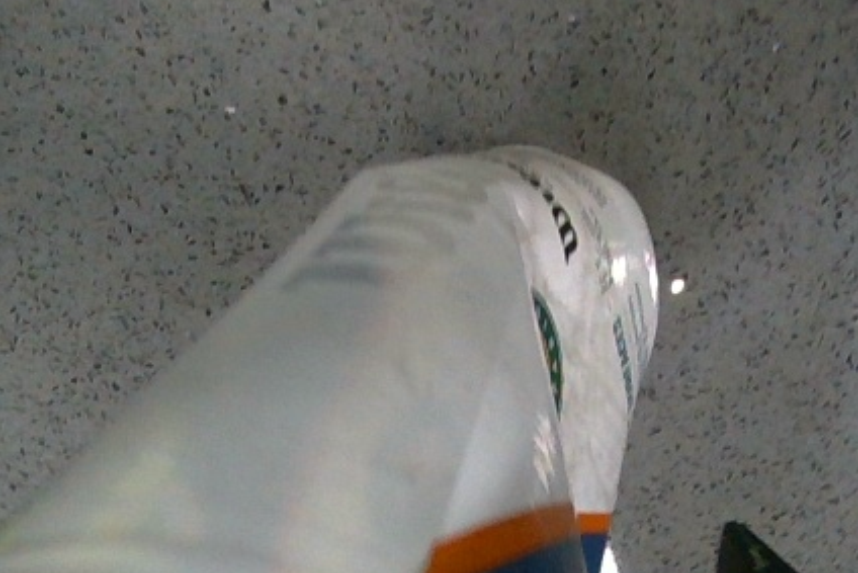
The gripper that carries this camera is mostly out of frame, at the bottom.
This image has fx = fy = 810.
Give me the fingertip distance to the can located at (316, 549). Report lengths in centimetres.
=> 4.1 centimetres
